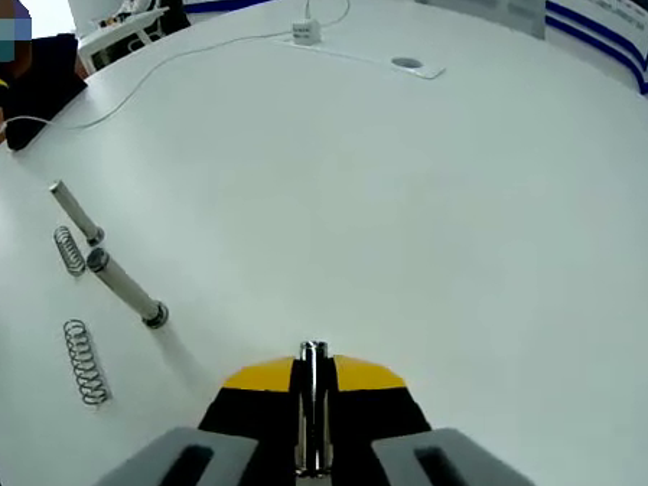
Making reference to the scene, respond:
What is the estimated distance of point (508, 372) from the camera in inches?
4.75

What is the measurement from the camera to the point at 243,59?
0.380 meters

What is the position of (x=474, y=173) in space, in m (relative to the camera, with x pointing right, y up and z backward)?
(0.113, 0.050, -0.204)

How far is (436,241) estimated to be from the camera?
171 mm

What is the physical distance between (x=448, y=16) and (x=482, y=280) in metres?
0.771

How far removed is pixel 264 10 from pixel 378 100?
668 millimetres

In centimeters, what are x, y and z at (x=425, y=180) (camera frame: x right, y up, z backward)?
(7.1, 4.2, -20.1)

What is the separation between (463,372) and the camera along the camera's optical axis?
125mm

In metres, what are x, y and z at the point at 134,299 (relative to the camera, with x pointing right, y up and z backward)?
(-0.091, -0.029, -0.126)

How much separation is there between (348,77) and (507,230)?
0.814 ft

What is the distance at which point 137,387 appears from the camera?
12.4 cm

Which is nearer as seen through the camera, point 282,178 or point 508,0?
point 282,178

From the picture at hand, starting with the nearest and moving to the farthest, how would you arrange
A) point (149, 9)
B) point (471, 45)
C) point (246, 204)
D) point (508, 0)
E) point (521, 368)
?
1. point (521, 368)
2. point (246, 204)
3. point (471, 45)
4. point (508, 0)
5. point (149, 9)

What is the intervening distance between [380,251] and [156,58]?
1.989ft

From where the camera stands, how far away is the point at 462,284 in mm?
153

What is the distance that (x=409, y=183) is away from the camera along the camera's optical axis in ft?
0.657

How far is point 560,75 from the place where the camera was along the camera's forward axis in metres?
0.357

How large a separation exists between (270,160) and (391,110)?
0.419ft

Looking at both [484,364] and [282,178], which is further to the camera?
[282,178]

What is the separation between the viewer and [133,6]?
164.8cm

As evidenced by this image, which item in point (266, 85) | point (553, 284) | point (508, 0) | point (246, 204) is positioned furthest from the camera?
point (508, 0)

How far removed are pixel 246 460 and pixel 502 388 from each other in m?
0.124

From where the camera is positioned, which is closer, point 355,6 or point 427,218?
point 427,218
